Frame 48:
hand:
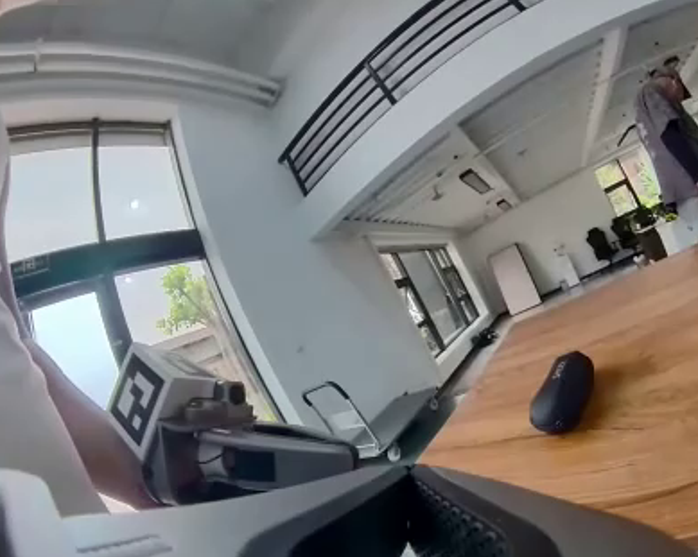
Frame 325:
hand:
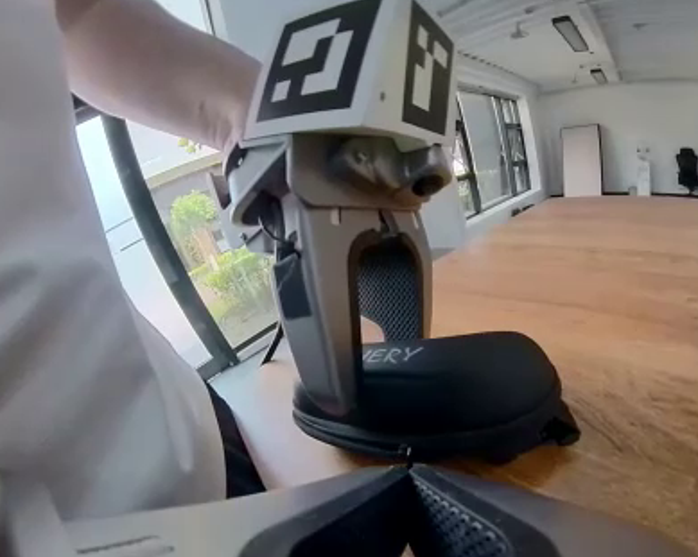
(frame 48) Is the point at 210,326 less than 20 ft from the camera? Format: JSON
{"result": true}
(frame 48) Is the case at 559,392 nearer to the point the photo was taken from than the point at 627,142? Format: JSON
{"result": true}
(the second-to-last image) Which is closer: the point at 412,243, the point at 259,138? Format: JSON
{"result": "point at 259,138"}
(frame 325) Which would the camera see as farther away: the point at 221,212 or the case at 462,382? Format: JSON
{"result": "point at 221,212"}
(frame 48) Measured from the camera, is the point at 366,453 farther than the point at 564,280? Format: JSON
{"result": false}
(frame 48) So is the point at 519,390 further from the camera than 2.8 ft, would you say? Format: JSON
{"result": false}
